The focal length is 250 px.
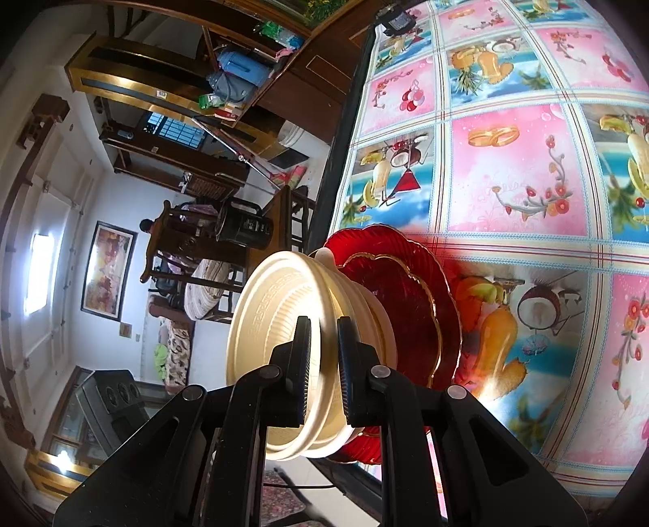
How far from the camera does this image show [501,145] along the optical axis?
155 millimetres

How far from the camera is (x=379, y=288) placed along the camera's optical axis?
0.21 metres

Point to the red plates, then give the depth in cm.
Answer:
(409, 317), 18.0 cm

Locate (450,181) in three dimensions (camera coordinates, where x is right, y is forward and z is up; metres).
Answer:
(0.116, 0.193, 0.075)

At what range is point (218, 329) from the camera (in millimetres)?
2755

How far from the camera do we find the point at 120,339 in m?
3.38

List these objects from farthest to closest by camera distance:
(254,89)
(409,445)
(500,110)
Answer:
1. (254,89)
2. (500,110)
3. (409,445)

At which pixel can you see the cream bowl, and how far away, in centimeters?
[280,324], 21.3 centimeters

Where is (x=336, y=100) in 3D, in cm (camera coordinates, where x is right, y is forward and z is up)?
(8.7, 122.7, 96.0)

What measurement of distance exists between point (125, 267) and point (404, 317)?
487.2 cm

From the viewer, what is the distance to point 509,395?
11.4 centimetres

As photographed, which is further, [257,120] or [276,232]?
[257,120]

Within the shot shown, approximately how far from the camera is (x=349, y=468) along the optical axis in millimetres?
187

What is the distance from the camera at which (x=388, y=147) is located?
0.27 meters

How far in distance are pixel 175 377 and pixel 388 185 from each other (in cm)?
459.0

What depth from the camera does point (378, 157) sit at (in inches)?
10.84

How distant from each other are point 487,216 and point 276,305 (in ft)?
0.62

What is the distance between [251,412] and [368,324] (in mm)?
95

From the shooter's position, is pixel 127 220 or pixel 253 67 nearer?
pixel 253 67
